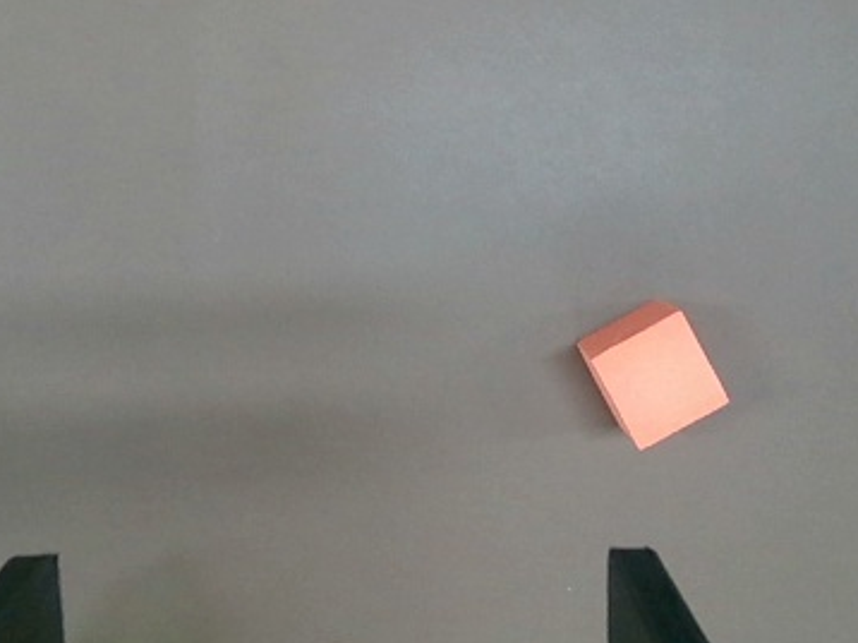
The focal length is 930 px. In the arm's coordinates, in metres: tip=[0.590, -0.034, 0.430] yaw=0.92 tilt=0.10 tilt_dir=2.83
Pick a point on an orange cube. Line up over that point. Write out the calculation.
Orange cube: at (655, 375)
Going straight down, the gripper lands at: (397, 308)
Gap right in the image ≈ 0.151 m
Gap up in the image ≈ -0.036 m
Image right, in the arm's axes = (cos(yaw), sin(yaw)) = (cos(0.92), sin(0.92)) = (0.606, 0.796)
Image up, in the arm's axes = (-sin(yaw), cos(yaw)) = (-0.796, 0.606)
Move = gap right * image right + gap up * image up = 0.151 * (0.606, 0.796) + (-0.036) * (-0.796, 0.606) = (0.120, 0.098) m
Target = tip + move = (0.590, -0.034) + (0.120, 0.098) = (0.710, 0.064) m
Length of the move = sqrt(0.120^2 + 0.098^2) = 0.155 m
Lined up to begin with (within 0.02 m)? 0.155 >= 0.02, so no
